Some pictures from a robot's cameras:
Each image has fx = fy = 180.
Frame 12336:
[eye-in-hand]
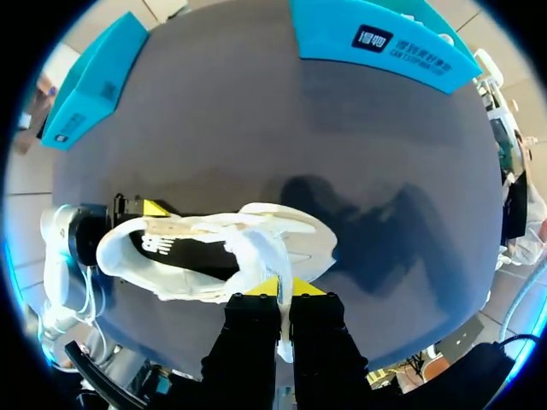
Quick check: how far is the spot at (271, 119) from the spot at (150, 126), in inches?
8.5 inches

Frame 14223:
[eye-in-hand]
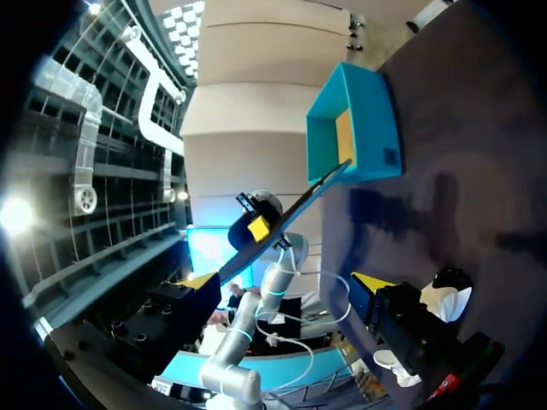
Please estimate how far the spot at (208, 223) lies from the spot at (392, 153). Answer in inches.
78.8 inches

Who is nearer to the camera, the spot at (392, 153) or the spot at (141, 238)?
the spot at (392, 153)

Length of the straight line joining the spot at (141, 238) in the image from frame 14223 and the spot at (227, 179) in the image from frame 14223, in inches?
201.5 inches

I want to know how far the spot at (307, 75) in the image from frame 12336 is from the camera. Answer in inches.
8.7 inches

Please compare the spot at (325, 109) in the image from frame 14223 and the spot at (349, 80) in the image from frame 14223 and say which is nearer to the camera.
the spot at (349, 80) in the image from frame 14223

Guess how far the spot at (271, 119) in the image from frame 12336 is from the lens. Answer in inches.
8.9 inches

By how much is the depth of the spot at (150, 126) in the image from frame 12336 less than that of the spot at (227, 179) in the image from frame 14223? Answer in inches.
61.2 inches

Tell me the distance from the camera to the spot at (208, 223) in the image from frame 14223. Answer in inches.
77.3 inches

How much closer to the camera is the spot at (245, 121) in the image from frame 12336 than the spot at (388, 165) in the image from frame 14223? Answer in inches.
5.1 inches

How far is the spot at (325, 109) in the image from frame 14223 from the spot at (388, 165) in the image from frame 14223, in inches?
15.4 inches

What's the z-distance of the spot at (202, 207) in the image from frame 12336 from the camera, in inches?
9.1 inches

